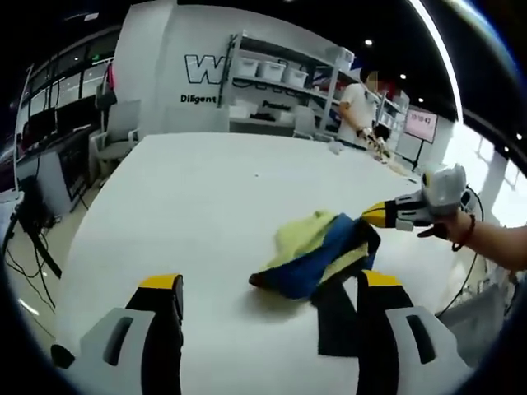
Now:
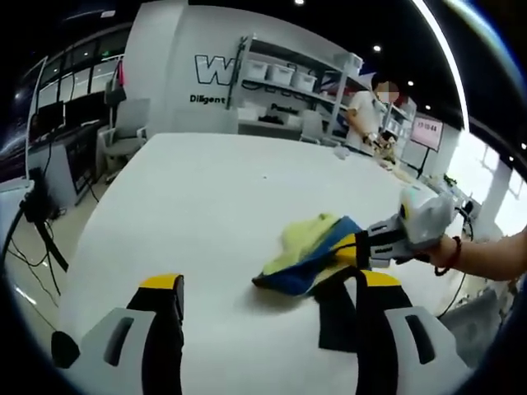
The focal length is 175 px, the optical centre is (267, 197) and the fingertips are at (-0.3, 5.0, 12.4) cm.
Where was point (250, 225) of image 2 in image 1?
[244, 225]
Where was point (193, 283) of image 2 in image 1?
[191, 286]
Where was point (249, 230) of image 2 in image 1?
[243, 229]
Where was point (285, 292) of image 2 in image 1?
[283, 294]
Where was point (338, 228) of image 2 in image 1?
[335, 225]
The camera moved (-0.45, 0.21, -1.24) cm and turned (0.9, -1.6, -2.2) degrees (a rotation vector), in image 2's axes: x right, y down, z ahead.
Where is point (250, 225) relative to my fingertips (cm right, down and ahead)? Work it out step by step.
Same point in image 1: (244, 225)
Lens distortion: small
Without the rotation = (244, 225) rotated by (-0.9, 1.6, 2.2) degrees = (248, 227)
Shift in x = 248 − 250 = -2 px, too small to triangulate
Estimated depth ≈ 34.6 cm
Right of the camera = (x − centre x) × depth ÷ focal length = (250 − 267) × 34.6 ÷ 175 = -3.4 cm
Down from the camera = (y − centre y) × depth ÷ focal length = (225 − 197) × 34.6 ÷ 175 = 5.5 cm
Offset = (right, down, depth) − fingertips = (-3.4, 5.5, 34.6) − (-0.3, 5.0, 12.4) = (-3.1, 0.5, 22.2) cm
Between the fingers? no
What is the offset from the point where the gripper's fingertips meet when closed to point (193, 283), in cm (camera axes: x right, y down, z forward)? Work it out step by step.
Same point in image 1: (191, 286)
Lens distortion: too large to triangulate
Estimated depth ≈ 21.2 cm
Right of the camera ≈ -10.5 cm
Down from the camera ≈ 12.2 cm
Offset = (right, down, depth) − fingertips = (-10.5, 12.2, 21.2) − (-0.3, 5.0, 12.4) = (-10.2, 7.2, 8.8) cm
Between the fingers? no
